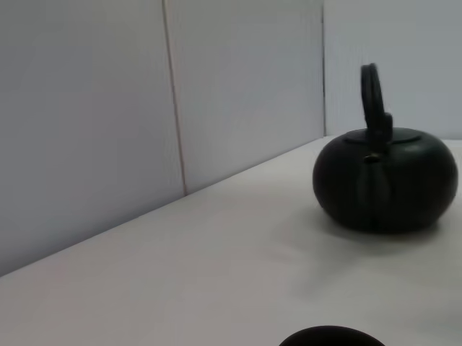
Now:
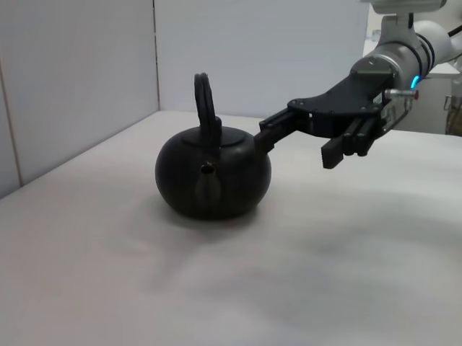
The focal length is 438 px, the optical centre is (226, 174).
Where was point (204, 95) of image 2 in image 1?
[371, 85]
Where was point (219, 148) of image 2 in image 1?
[389, 143]
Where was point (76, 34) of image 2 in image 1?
[242, 54]
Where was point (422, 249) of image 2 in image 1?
out of view
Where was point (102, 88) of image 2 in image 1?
[265, 108]
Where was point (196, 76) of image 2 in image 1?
[362, 67]
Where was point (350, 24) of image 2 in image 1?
out of view
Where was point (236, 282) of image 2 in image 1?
[410, 300]
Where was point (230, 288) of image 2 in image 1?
[402, 306]
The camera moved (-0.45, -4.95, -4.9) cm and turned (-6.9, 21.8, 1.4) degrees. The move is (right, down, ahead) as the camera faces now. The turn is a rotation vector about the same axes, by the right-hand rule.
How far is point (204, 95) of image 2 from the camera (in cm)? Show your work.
Same point in image 1: (371, 85)
Lens distortion: small
Corrected for the turn = (371, 85) rotated by (6.9, -21.8, -1.4) degrees = (198, 32)
Shift in y = 32 - 95 = -63 px
Pixels from centre = 32 - 174 = -142 px
Depth = (focal length × move down - pixels from centre × move ahead) / shift = (438 × (-4.95) - (-142) × (-4.9)) / (-63) = (-2168.1 - 695.8) / (-63) = -2863.9 / (-63) = 45.5 cm
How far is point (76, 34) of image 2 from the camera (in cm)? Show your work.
Same point in image 1: (242, 54)
Lens distortion: small
Corrected for the turn = (242, 54) rotated by (6.9, -21.8, -1.4) degrees = (62, -14)
Shift in y = -14 - 34 = -48 px
Pixels from centre = -14 - 174 = -188 px
Depth = (focal length × move down - pixels from centre × move ahead) / shift = (438 × (-4.95) - (-188) × (-4.9)) / (-48) = (-2168.1 - 921.2) / (-48) = -3089.3 / (-48) = 64.4 cm
